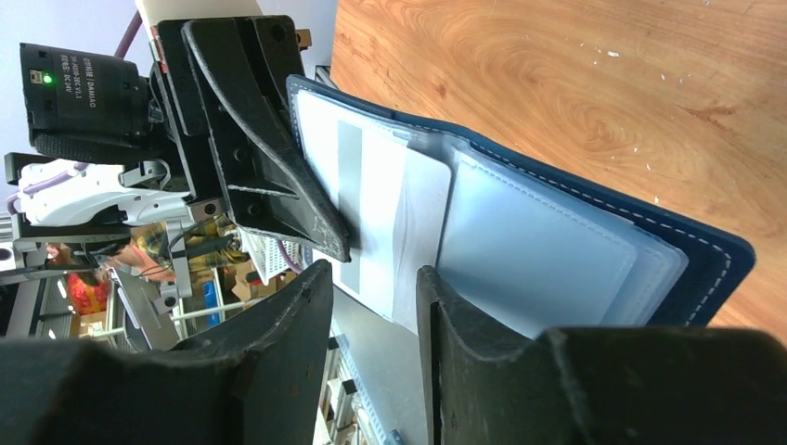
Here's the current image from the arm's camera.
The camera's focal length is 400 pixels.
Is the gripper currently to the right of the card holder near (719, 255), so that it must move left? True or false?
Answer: false
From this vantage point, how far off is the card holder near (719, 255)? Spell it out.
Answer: eight centimetres
